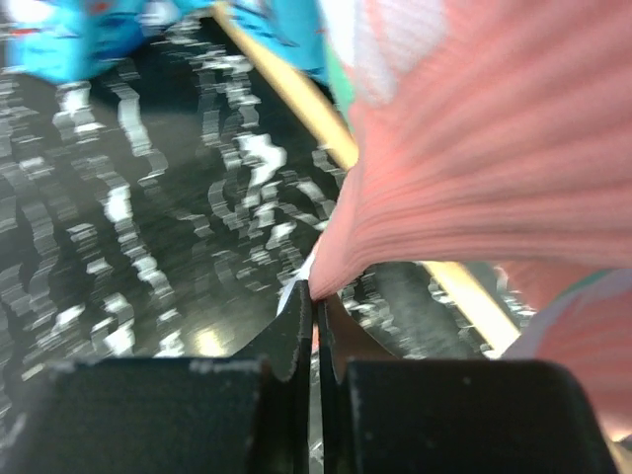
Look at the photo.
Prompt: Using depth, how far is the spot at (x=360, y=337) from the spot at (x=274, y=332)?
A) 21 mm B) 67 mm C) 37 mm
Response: A)

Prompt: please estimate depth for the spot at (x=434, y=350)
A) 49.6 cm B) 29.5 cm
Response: B)

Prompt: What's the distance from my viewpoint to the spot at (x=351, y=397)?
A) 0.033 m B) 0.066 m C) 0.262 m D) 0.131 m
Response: A)

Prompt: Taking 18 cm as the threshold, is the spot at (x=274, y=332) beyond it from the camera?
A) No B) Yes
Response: A)

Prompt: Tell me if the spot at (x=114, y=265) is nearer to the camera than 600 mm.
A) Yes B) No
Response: A)

